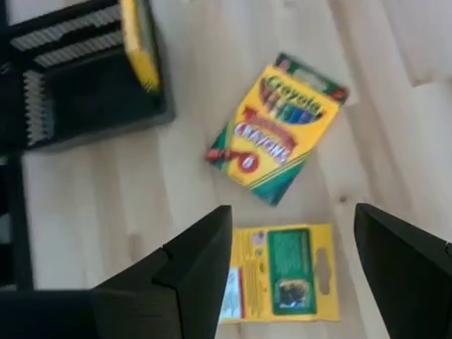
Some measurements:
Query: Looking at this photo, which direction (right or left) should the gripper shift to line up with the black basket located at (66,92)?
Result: Left.
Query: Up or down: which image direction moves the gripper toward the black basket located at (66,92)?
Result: Up.
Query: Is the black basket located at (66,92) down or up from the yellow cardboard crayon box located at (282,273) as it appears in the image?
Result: Up.
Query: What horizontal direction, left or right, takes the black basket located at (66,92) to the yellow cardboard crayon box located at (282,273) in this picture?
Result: Right.
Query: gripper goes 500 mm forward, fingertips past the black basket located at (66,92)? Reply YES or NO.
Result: YES.
